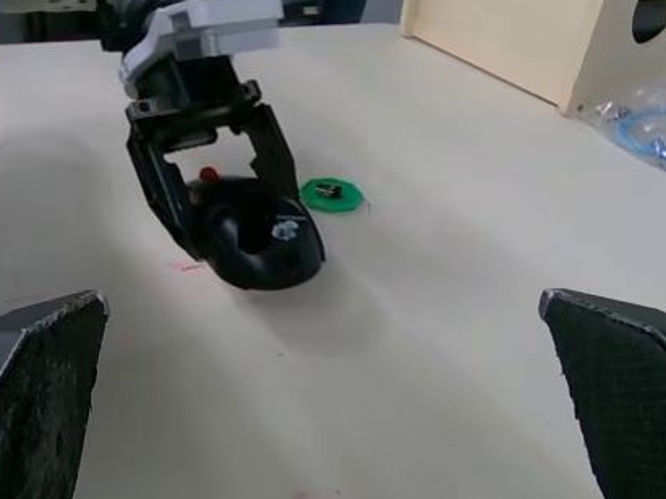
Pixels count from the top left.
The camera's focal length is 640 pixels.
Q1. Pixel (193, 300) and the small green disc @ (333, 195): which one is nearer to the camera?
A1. Pixel (193, 300).

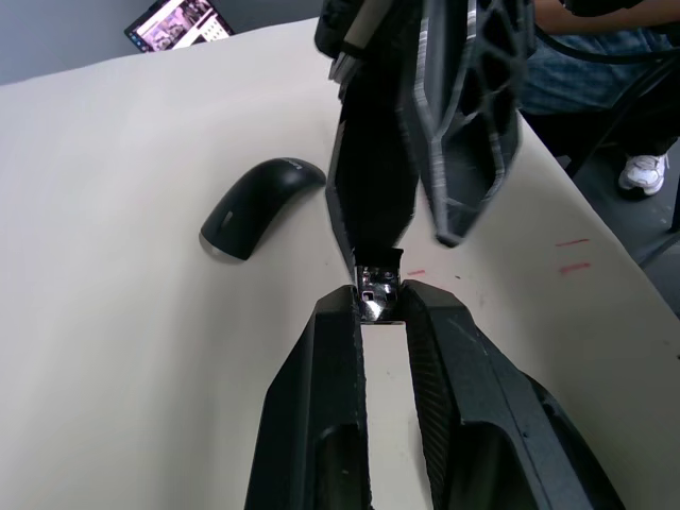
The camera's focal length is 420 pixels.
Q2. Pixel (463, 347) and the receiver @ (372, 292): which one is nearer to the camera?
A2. Pixel (463, 347).

